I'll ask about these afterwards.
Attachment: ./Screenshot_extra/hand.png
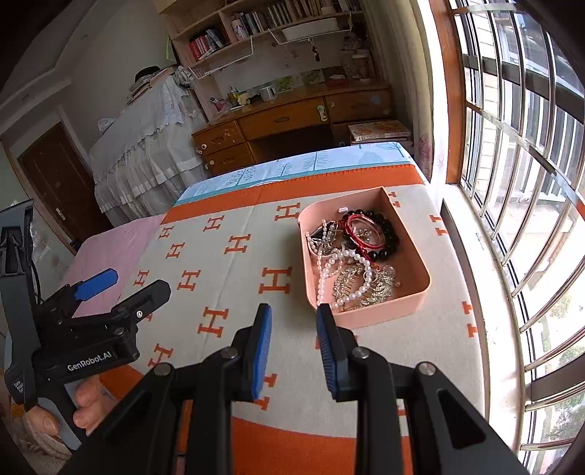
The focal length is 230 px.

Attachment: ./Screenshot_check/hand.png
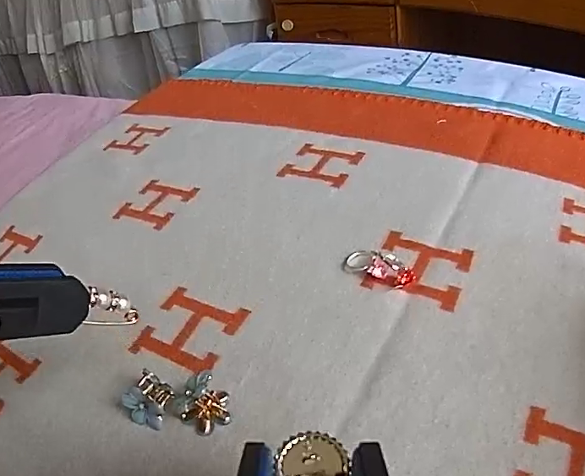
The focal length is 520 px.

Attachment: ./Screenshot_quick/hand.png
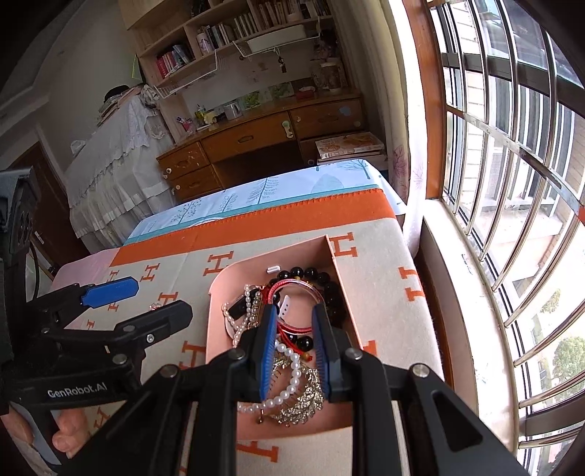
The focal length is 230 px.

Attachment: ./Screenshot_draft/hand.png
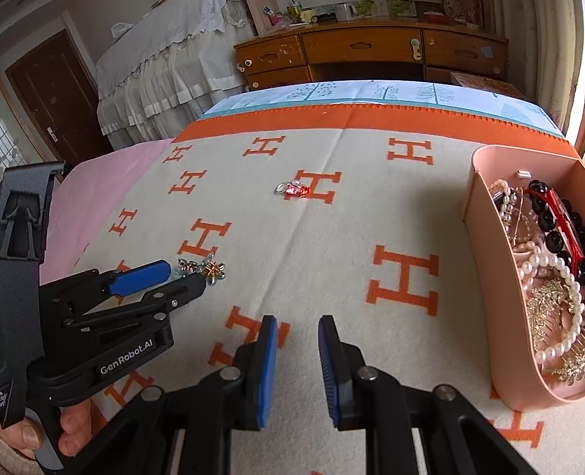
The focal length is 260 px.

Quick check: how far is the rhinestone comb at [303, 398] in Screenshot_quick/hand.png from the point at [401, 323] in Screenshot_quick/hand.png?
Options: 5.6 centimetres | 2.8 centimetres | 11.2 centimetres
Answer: 11.2 centimetres
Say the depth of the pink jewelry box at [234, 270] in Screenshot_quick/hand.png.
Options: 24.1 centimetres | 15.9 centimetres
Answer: 24.1 centimetres
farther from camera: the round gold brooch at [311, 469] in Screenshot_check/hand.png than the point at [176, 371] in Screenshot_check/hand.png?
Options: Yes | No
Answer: No
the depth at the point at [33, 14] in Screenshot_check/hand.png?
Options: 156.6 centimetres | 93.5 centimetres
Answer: 156.6 centimetres
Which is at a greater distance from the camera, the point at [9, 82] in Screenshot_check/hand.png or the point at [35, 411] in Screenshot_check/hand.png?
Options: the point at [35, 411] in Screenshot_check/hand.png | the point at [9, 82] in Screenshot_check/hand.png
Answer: the point at [9, 82] in Screenshot_check/hand.png
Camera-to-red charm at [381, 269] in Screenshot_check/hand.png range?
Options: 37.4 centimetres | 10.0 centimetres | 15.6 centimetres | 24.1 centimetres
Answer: 24.1 centimetres
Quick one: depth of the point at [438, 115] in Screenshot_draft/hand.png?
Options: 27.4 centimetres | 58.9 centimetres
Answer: 27.4 centimetres
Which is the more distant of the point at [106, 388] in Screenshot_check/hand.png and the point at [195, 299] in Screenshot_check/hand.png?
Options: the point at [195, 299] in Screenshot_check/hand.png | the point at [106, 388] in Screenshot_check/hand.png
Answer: the point at [195, 299] in Screenshot_check/hand.png
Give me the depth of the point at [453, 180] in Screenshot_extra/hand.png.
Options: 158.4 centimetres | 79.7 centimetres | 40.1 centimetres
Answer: 79.7 centimetres
